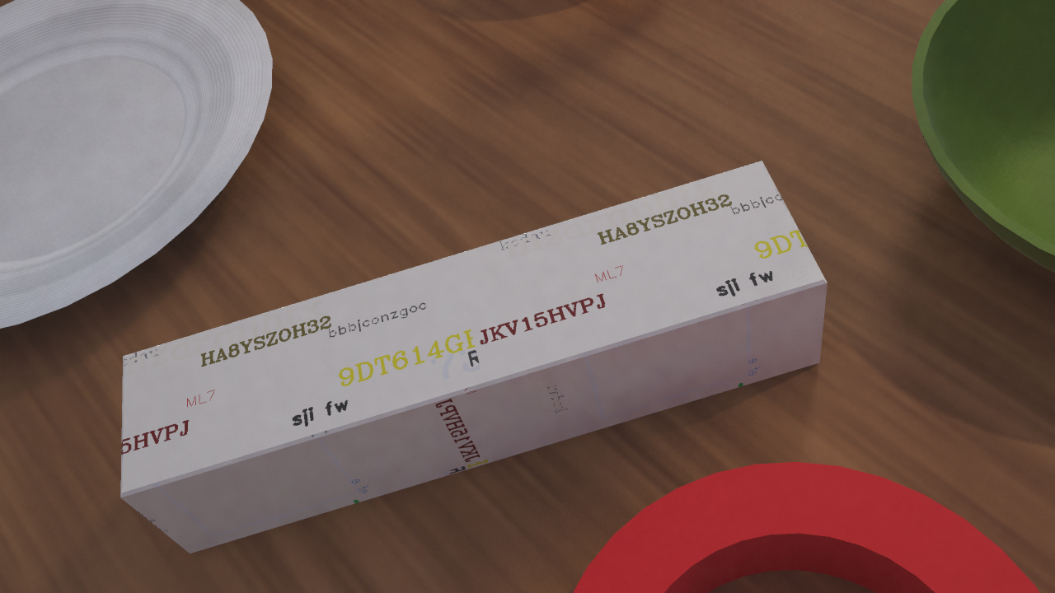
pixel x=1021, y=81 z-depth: 315 millimeters
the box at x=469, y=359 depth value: 257 millimeters
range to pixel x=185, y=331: 333 millimeters
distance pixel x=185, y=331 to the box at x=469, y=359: 124 millimeters
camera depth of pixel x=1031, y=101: 314 millimeters
